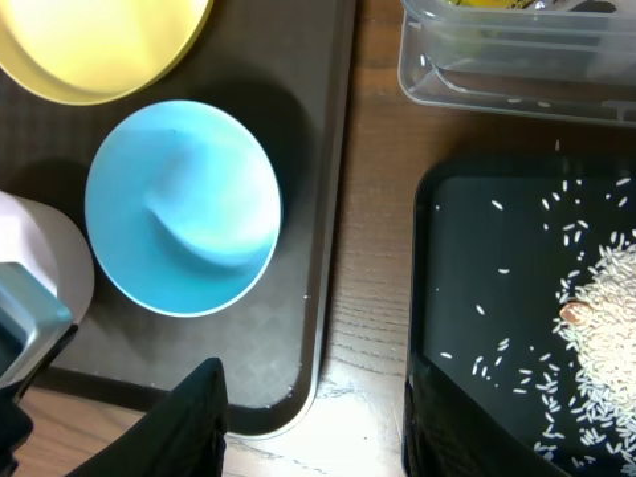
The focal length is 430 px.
Query: Is the gripper currently to the right of the light blue bowl at (183, 204), so that it must move left?
Result: yes
Query: By how much, and which way, is the rice-strewn black tray at (477, 239) off to the side of the gripper? [cm] A rough figure will do.
Result: 10 to the right
Query: Depth estimate for the rice-strewn black tray at (477, 239), please. [cm] A rough figure will do. Leave out the unit.
Result: 25
